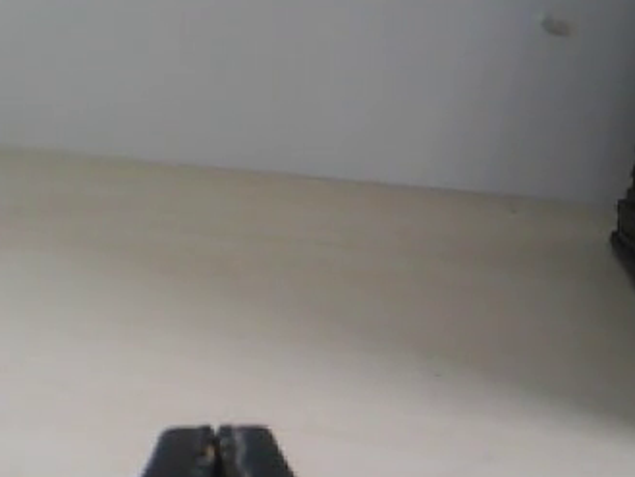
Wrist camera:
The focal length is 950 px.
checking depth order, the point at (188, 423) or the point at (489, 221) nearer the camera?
Should be the point at (188, 423).

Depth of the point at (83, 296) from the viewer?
52.9 cm or so.

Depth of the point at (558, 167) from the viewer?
I'd estimate 69.8 cm.

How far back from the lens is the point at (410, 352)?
Estimated at 51.9 cm.

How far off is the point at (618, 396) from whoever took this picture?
The depth is 50.6 cm.

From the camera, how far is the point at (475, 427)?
The depth is 46.8 cm.

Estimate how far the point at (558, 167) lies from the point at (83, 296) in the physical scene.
About 35.5 cm, straight-line.

